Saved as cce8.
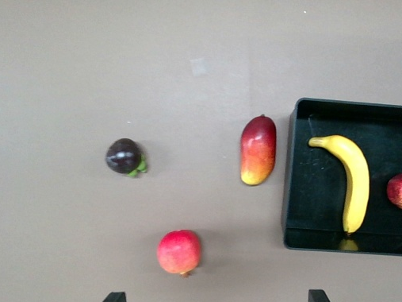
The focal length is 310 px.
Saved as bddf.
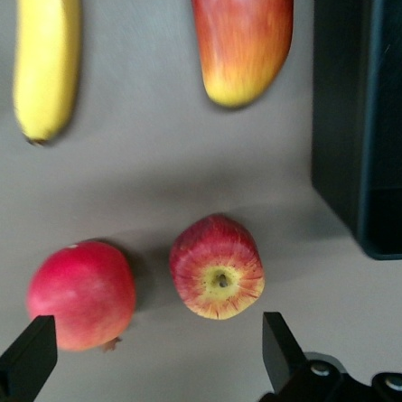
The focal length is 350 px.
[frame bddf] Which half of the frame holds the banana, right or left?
left
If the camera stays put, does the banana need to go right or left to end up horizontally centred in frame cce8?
left
